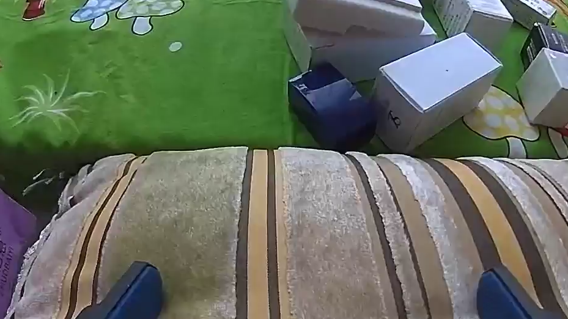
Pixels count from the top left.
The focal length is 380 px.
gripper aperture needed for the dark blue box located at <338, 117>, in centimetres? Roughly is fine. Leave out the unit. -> 3
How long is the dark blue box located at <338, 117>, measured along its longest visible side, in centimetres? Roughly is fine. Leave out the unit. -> 5
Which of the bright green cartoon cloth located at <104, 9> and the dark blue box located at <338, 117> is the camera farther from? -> bright green cartoon cloth
